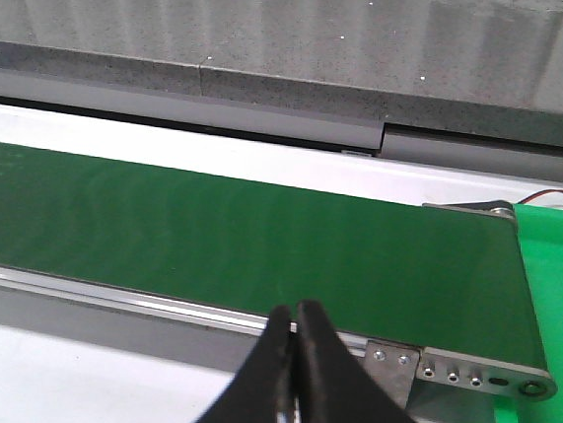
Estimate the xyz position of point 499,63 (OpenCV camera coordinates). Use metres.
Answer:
(0.279, -0.189, 0.619)

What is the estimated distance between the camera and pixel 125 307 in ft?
1.128

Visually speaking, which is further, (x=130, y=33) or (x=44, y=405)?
(x=130, y=33)

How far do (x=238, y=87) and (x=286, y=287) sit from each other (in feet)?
1.028

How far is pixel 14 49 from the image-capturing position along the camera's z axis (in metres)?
0.615

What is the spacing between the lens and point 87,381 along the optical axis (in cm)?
36.4

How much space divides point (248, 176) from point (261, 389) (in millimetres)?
500

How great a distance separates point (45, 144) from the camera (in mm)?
613

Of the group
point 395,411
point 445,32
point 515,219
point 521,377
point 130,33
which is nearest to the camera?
point 395,411

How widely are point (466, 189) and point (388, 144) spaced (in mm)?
109

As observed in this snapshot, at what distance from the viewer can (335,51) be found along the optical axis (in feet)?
2.069

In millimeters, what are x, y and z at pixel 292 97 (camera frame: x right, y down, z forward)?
(13, -134, 570)

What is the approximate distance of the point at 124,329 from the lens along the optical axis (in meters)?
0.376

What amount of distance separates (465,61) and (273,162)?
0.280 meters

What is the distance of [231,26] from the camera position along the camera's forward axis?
69.5 cm

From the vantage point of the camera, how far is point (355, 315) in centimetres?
32.5

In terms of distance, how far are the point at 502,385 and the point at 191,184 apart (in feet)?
0.934

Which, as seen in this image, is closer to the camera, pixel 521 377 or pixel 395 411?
pixel 395 411

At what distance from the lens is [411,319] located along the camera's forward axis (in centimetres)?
32.2

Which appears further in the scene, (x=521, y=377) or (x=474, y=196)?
(x=474, y=196)

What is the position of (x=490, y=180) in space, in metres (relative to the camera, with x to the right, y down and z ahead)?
(0.249, -0.036, 0.577)

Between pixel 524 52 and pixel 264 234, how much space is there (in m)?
0.491

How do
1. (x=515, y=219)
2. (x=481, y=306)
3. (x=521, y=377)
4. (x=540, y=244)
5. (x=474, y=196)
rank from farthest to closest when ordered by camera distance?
(x=474, y=196) → (x=540, y=244) → (x=515, y=219) → (x=481, y=306) → (x=521, y=377)
